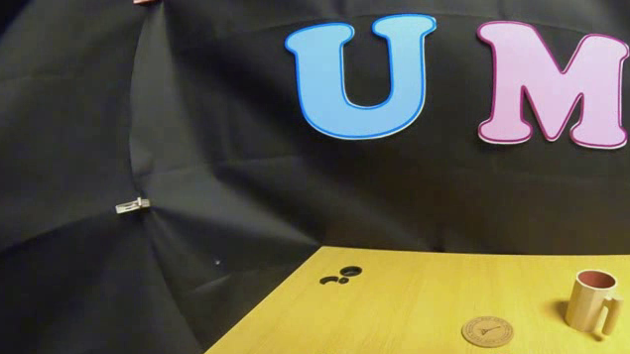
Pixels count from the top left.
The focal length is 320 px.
how far is the spot at (473, 21) from the spot at (239, 274) in real life
Use cm.

86.8

Quick one: the spot at (473, 21) or the spot at (239, 274), which is farther out from the camera?

spot at (239, 274)

The spot at (602, 242) and the spot at (232, 244): distance (cm)?

94.7

How far apart, point to point, are the spot at (514, 237) and the spot at (481, 230) (cm)?

8.7

What is the depth value of the spot at (602, 242) (cm)?

52.2

How much distance separates the camera from the spot at (524, 32) (cm)?

49.8

